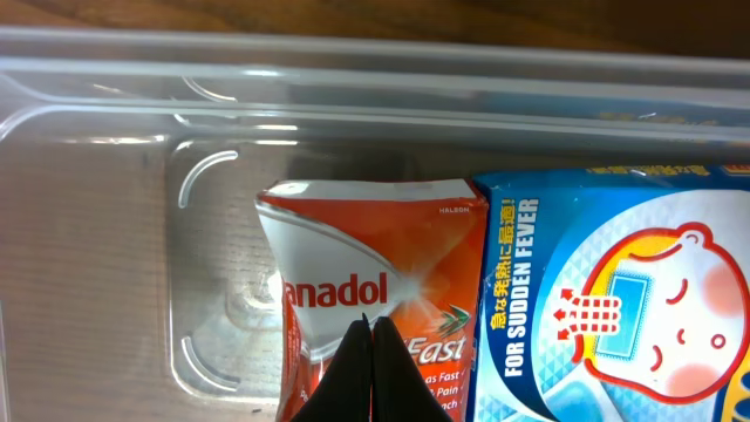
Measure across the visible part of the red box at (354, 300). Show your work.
Real size: about 5.9 cm
Endpoints: (283, 300), (476, 300)
Size in pixels = 476 - 283 = 193 px
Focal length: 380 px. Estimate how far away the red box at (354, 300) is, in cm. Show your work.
Depth = focal length * real size / size in pixels = 380 * 5.9 / 193 = 11.6 cm
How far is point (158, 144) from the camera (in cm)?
14.6
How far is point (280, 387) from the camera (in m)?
0.161
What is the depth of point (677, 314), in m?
0.125
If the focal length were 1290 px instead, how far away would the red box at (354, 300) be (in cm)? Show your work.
Depth = focal length * real size / size in pixels = 1290 * 5.9 / 193 = 39.4 cm
